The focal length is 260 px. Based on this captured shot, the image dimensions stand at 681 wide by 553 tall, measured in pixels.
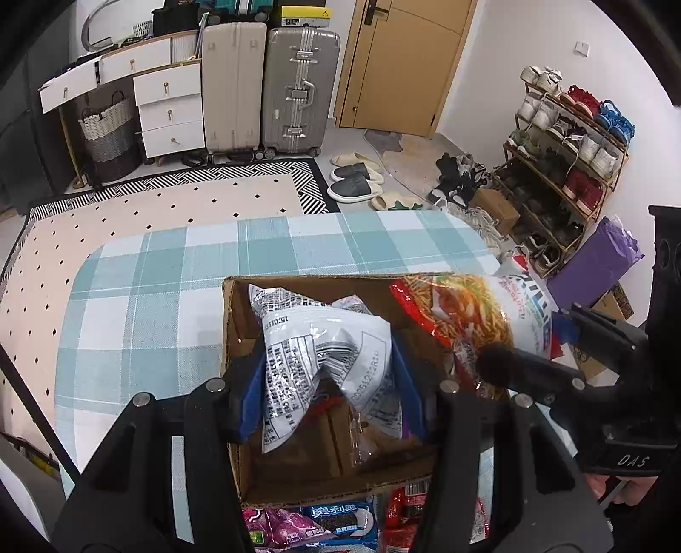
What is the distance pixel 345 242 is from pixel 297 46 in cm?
111.5

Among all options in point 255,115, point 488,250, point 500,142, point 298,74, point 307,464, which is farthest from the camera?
point 500,142

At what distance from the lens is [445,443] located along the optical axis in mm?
51

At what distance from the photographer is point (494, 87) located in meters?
1.33

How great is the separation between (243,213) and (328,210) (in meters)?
0.36

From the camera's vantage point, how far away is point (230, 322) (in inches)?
6.64

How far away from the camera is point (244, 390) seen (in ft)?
0.24

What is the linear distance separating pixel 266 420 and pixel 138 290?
11.51 inches

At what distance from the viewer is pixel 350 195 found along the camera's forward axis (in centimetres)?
115.6

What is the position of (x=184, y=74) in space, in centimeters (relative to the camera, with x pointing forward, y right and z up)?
(82.1, -68.8, 89.7)

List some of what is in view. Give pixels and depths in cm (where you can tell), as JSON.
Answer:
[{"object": "door", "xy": [404, 60], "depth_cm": 144.6}, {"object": "blue-checked table", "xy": [148, 297], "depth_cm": 26.5}, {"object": "dotted rug", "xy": [170, 204], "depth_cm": 100.1}, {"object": "purple bag", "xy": [276, 525]}, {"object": "blue cookie pack", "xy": [340, 520]}, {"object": "shoe rack", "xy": [565, 149]}]

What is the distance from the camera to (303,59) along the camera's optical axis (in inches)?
37.08

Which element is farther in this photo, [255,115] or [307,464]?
[255,115]

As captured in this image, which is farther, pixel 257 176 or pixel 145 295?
pixel 257 176

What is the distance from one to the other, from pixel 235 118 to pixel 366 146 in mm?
897

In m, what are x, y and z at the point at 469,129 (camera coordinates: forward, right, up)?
(1.720, 1.114, 1.122)

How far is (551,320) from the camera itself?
0.11 m

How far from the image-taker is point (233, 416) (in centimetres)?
6.5
